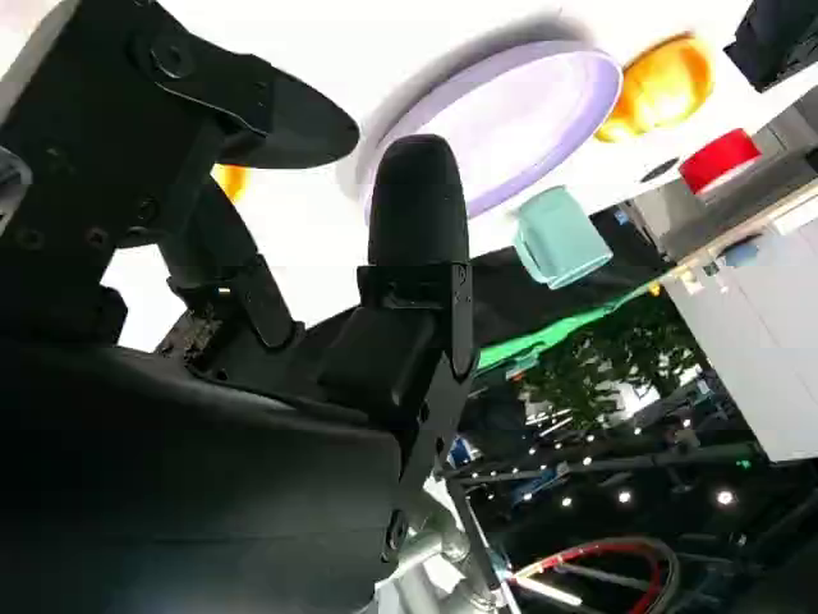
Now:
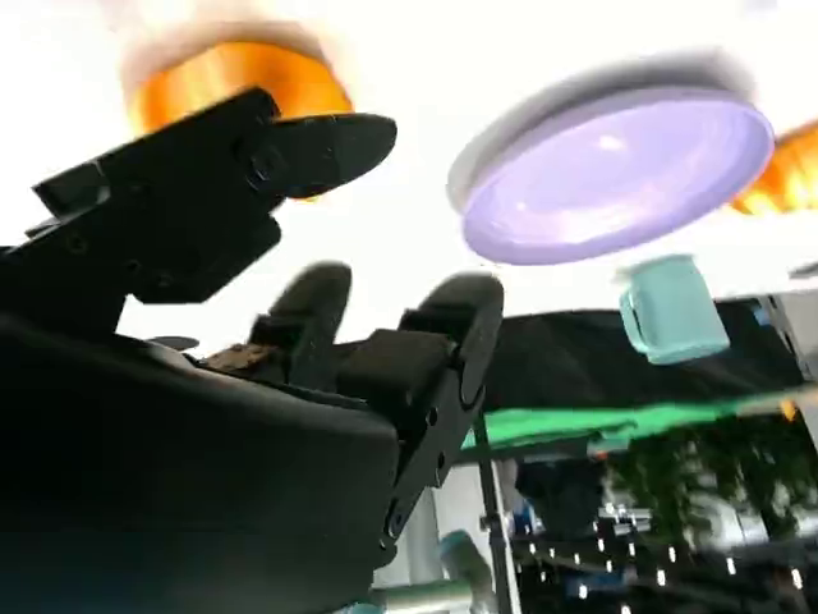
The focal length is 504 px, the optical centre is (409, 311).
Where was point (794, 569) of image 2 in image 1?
[683, 417]
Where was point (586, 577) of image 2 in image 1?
[526, 483]
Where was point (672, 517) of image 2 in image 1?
[584, 407]
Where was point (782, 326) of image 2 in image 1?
[639, 221]
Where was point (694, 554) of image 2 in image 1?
[608, 431]
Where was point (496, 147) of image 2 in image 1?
[383, 132]
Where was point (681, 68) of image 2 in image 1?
[538, 27]
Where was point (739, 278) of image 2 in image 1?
[604, 193]
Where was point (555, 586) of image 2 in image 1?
[502, 500]
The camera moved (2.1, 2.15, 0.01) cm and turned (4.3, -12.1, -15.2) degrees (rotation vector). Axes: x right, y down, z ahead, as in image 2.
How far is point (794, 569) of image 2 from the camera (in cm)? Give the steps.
Same point in image 1: (683, 417)
Lens distortion: small
Corrected for the turn = (683, 417) rotated by (-4.3, 12.1, 15.2) degrees = (798, 573)
Parallax in x = 798 - 794 = 4 px, too small to triangulate
Estimated depth ≈ 398.9 cm
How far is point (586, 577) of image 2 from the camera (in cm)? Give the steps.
Same point in image 1: (526, 483)
Lens distortion: small
Corrected for the turn = (526, 483) rotated by (-4.3, 12.1, 15.2) degrees = (589, 582)
Parallax in y = 582 - 577 = 5 px, too small to triangulate
Estimated depth ≈ 476.8 cm
